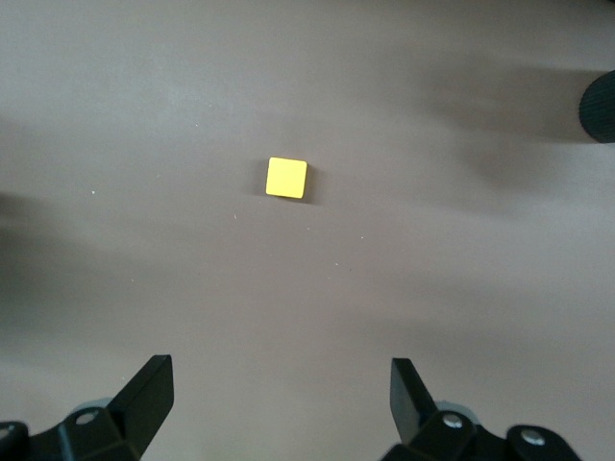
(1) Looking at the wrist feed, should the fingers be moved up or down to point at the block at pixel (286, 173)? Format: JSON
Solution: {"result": "up"}
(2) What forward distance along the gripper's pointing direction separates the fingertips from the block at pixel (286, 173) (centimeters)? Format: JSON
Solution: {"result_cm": 34.7}
